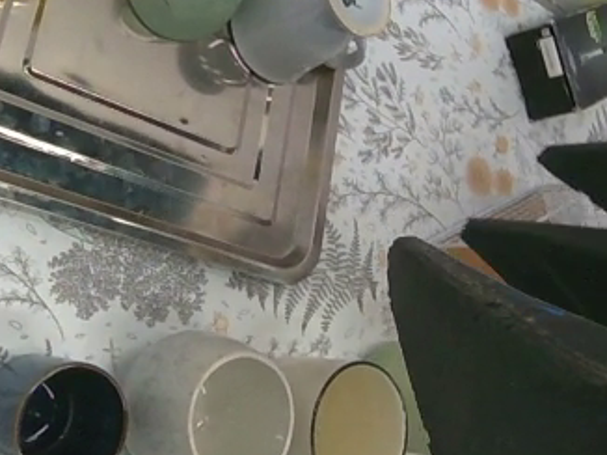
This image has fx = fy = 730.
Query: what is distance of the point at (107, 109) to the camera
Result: 48.2 centimetres
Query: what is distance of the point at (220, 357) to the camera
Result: 42.8 centimetres
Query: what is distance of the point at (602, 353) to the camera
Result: 9.4 centimetres
